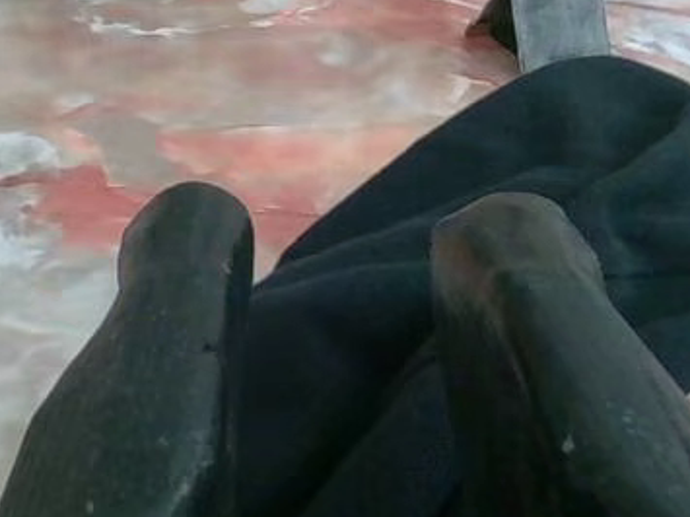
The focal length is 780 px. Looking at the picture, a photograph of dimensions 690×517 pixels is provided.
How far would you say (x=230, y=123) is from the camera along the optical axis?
334 mm

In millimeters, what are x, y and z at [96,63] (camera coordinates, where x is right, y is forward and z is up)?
(-122, 373, 96)

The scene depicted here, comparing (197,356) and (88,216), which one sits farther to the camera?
(88,216)

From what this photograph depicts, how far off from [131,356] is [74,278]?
0.634 ft

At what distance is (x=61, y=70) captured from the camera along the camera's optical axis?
1.193 feet

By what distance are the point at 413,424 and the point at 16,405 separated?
138mm

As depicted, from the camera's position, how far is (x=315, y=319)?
12.2 cm

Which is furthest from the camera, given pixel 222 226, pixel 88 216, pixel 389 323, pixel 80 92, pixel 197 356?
pixel 80 92

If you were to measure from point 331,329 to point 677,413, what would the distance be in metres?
0.063

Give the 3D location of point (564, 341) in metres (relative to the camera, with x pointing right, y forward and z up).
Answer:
(0.018, 0.068, -0.007)

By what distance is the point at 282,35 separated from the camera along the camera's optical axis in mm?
421

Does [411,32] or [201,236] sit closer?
[201,236]

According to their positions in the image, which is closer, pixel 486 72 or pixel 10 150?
pixel 10 150

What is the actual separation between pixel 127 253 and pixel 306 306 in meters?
0.047

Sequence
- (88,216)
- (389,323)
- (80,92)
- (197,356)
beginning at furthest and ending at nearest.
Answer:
(80,92), (88,216), (389,323), (197,356)

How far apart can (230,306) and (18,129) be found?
0.909ft

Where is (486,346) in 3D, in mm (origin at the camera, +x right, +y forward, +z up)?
(13, 76, -8)

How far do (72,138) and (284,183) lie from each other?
0.091m

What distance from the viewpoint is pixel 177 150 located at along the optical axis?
311 mm

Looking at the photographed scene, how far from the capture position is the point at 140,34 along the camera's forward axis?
1.341 ft

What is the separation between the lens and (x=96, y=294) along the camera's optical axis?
23.9 cm

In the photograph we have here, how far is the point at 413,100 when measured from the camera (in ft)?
1.205

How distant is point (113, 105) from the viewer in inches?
13.27
